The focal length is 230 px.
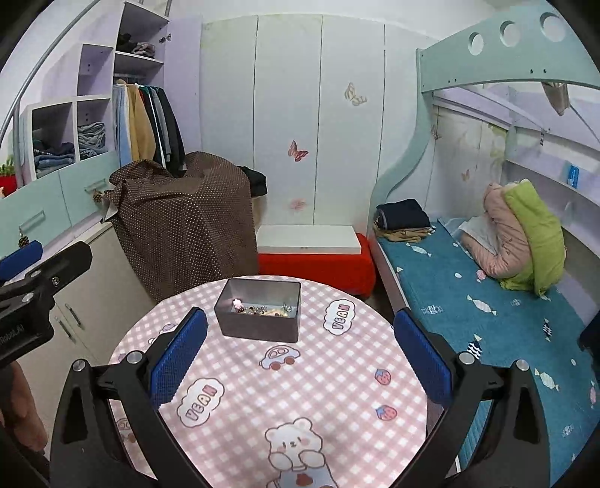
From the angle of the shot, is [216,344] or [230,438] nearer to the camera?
[230,438]

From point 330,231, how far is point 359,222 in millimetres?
228

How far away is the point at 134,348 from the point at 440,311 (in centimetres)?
98.8

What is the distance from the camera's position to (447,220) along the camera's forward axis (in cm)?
143.1

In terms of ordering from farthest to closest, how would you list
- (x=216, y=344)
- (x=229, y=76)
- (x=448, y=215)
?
(x=448, y=215) → (x=229, y=76) → (x=216, y=344)

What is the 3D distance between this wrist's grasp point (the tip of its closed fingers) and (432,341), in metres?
0.07

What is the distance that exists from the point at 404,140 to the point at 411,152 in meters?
0.09

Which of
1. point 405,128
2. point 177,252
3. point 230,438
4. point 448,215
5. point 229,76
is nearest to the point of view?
point 230,438

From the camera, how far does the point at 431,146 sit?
1251 mm

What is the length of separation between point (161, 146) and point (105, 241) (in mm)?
627

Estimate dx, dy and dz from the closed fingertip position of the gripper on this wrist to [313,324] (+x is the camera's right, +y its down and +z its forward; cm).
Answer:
(2.6, 11.6, 29.3)

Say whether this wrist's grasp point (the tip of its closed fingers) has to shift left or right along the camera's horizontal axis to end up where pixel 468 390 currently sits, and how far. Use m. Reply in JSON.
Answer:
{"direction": "right", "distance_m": 0.051}

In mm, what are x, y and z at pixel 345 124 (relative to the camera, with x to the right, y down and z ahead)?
(279, -724, 1246)

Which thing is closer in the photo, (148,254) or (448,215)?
(148,254)

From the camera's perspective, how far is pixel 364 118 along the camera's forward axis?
1.22 metres

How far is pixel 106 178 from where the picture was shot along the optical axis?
0.74 meters

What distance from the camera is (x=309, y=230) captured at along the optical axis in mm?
1495

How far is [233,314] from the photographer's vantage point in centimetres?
35.7

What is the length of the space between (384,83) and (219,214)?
122.1 centimetres

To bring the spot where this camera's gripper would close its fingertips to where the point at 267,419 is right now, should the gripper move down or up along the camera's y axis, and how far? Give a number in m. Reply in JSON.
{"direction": "down", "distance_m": 0.208}

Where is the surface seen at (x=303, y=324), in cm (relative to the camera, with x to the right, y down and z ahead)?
(0.8, 15.2, 42.2)

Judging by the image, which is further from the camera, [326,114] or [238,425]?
[326,114]

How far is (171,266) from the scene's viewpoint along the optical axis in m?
0.85

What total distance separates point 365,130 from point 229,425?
1.48 meters

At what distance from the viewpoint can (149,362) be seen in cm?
6.3

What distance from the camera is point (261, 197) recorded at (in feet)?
4.89

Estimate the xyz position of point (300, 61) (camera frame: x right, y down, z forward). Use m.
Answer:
(0.008, -1.087, 1.060)
